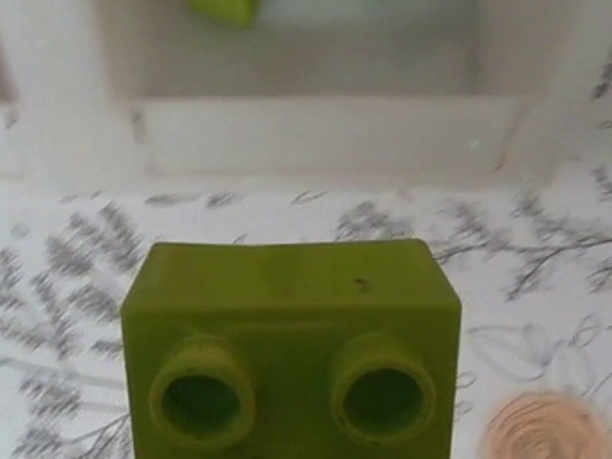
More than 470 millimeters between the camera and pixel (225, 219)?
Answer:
No.
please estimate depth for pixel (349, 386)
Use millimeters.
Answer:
68 millimeters.
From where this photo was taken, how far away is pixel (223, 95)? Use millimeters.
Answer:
208 millimeters.
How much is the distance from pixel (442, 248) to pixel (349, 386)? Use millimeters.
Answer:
150 millimeters.
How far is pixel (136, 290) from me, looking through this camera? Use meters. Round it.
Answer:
0.07 meters.
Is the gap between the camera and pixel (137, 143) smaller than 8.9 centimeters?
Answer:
No.
